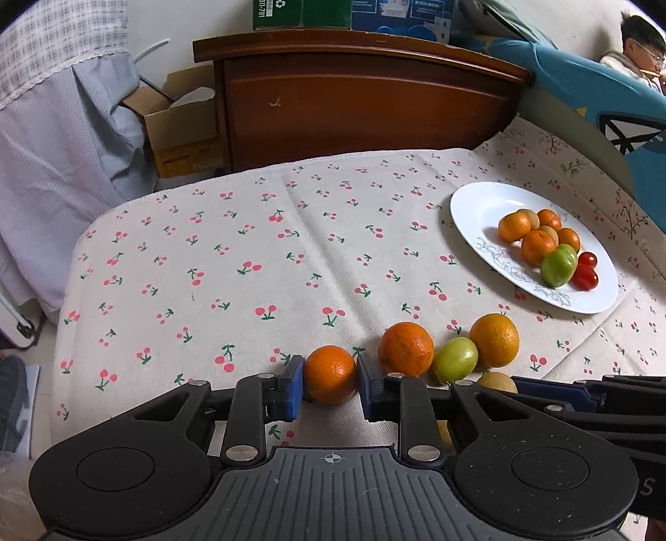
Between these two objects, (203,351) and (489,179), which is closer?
(203,351)

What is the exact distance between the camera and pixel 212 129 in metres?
0.44

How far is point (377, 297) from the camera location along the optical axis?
212mm

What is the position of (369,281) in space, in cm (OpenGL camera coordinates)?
(2.6, 0.4, -22.1)

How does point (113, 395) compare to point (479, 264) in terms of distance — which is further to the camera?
point (479, 264)

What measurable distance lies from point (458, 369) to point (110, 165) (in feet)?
1.81

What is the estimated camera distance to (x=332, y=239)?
25.0cm

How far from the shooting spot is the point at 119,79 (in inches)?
13.69

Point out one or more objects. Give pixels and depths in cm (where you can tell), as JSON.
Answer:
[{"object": "seated person", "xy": [641, 42]}, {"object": "small green fruit", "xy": [455, 360], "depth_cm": 15.9}, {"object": "open cardboard box", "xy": [179, 121], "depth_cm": 41.2}, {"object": "small round orange mandarin", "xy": [330, 373], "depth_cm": 13.5}, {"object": "dark wooden headboard", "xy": [366, 104], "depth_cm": 35.9}, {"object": "cherry-print cream tablecloth", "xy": [250, 266], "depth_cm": 22.6}]

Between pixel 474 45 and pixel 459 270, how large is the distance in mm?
539

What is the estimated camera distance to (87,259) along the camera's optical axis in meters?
0.22

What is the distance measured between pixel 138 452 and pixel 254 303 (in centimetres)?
15.3

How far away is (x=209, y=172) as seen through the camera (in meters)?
0.50

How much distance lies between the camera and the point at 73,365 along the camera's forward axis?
15.1cm

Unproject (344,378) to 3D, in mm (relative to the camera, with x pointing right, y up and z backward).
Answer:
(4, -41, -136)

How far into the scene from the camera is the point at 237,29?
51.9cm

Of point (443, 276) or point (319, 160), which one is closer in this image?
point (443, 276)

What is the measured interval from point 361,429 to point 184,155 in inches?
20.36
